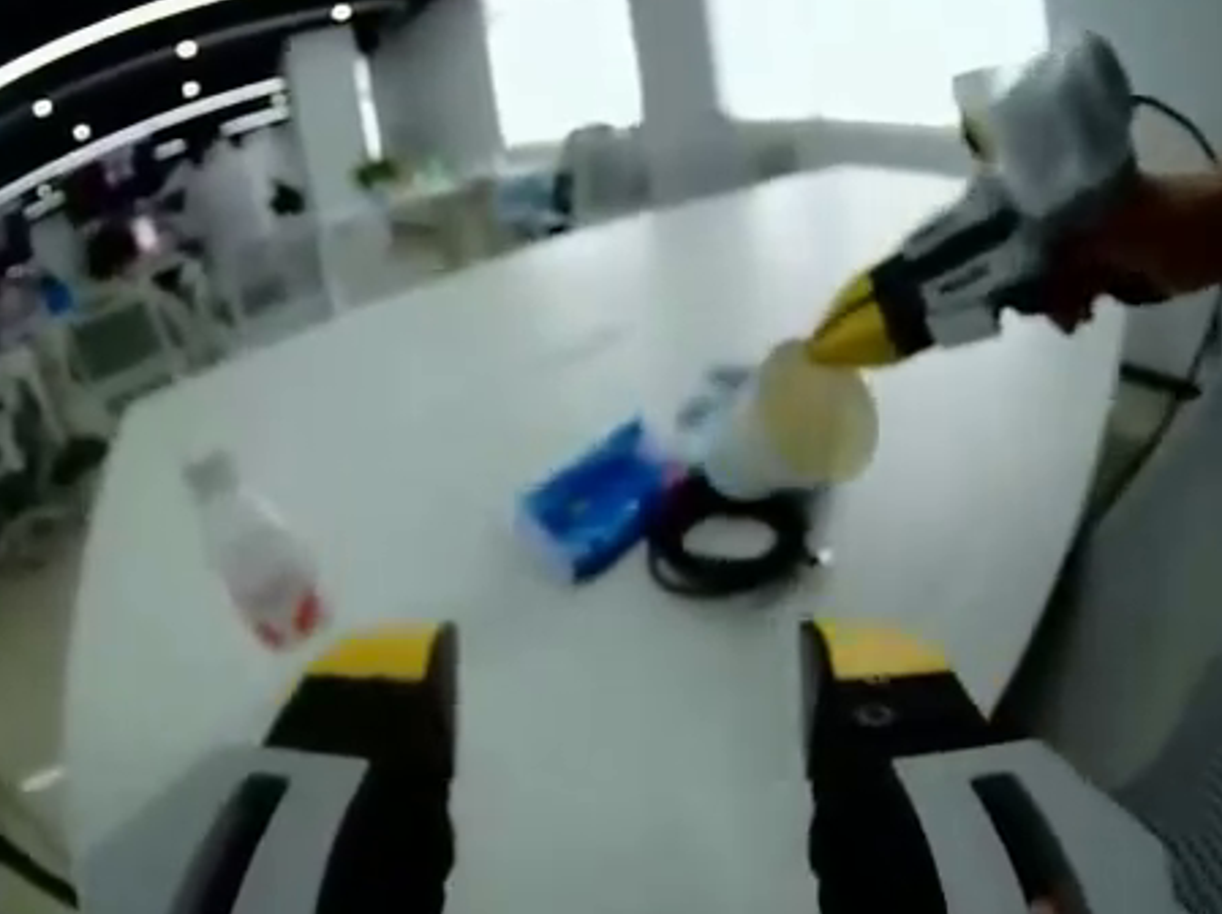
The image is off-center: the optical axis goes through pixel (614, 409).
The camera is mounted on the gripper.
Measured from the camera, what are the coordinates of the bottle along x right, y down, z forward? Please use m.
(-0.179, 0.092, 0.243)
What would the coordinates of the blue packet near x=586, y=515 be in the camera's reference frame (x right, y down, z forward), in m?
(-0.023, 0.091, 0.406)
